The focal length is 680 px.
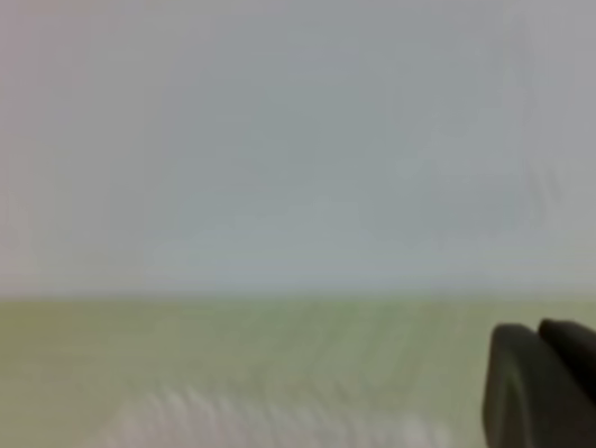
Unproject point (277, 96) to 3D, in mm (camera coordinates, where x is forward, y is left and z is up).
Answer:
(780, 23, 146)

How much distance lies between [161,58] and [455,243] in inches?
16.00

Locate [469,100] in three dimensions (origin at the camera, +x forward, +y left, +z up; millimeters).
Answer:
(706, -175, 126)

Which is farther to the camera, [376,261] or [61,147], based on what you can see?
[61,147]

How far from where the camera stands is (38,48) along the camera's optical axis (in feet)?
2.881

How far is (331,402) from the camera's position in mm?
622

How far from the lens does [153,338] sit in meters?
0.808

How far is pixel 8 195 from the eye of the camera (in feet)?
3.255

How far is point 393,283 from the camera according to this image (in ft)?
2.669

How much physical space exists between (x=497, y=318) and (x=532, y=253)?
3.11 inches

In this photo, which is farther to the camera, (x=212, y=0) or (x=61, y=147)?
(x=61, y=147)

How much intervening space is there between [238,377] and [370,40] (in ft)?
1.226

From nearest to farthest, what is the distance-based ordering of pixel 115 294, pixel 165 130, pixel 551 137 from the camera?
pixel 551 137 → pixel 165 130 → pixel 115 294

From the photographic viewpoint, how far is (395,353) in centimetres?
69.0

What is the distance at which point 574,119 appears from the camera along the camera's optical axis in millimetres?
675

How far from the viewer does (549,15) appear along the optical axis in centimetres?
65.1

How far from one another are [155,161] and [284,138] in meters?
0.186

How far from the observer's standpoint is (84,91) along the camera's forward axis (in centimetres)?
87.5

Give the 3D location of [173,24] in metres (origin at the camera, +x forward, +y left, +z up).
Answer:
(0.794, 0.145, 0.232)

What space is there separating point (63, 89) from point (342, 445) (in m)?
0.635

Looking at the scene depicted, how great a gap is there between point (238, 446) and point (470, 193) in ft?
1.302

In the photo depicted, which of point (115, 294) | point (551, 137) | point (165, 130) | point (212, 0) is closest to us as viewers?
point (551, 137)

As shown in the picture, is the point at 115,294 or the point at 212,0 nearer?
the point at 212,0
